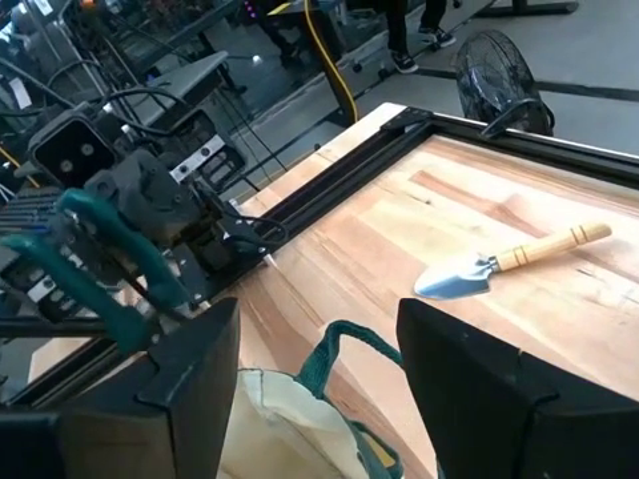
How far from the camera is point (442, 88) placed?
9.061ft

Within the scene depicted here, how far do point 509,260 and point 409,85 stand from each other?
283.0 centimetres

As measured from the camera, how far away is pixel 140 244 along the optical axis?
23.7 cm

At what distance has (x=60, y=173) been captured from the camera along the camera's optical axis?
301mm

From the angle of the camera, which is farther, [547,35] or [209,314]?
[547,35]

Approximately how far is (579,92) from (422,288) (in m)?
2.174

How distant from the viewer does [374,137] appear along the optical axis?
2.316ft

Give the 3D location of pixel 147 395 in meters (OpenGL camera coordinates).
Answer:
(-0.024, -0.022, -0.058)

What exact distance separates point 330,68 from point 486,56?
1.032 metres

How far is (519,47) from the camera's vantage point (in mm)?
2745

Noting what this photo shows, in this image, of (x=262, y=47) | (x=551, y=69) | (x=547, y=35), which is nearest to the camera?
(x=551, y=69)

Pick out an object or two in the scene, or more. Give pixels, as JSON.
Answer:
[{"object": "green loop handle", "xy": [342, 331]}]

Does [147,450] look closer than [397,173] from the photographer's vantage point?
Yes

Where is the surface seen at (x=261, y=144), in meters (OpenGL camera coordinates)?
(-0.449, 0.731, -3.281)

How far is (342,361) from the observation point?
428 millimetres

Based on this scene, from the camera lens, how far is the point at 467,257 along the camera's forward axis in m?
0.456

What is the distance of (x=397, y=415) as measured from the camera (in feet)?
1.194

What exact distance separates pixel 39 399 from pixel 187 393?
662 millimetres
